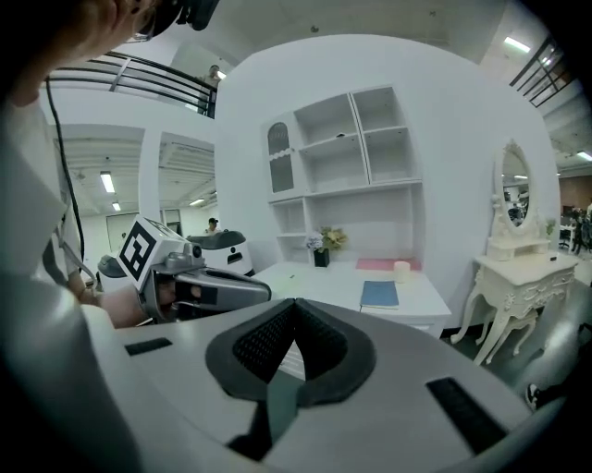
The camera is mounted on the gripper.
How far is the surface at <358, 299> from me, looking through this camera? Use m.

About 0.53m.

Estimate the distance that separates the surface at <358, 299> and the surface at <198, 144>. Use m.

About 2.55m.

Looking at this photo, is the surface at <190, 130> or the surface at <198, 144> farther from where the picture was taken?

The surface at <198, 144>.

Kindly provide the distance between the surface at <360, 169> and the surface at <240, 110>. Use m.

About 1.65m.

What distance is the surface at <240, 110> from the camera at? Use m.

About 1.37m.

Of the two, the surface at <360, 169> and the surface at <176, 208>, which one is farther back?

The surface at <176, 208>.

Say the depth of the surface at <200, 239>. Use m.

About 1.03m.

